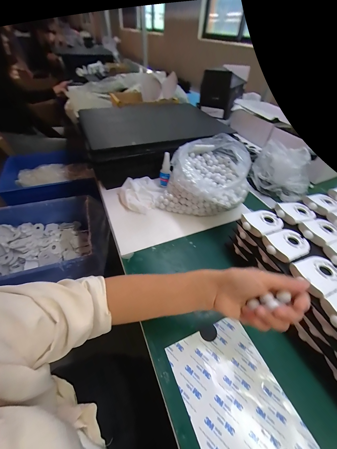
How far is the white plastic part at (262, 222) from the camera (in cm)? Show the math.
Endpoints: (241, 223), (283, 223)
True size ≈ 8.4 cm
Size in the image = 283 - 241 = 42 px
Focal length ≈ 190 px
Distance from the camera = focal length · true size / size in the image = 190 · 8.4 / 42 = 38.0 cm
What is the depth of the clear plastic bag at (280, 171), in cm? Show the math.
Endpoints: (281, 143), (281, 201)
True size ≈ 18.1 cm
Size in the image = 201 - 143 = 58 px
Distance from the camera = focal length · true size / size in the image = 190 · 18.1 / 58 = 59.3 cm
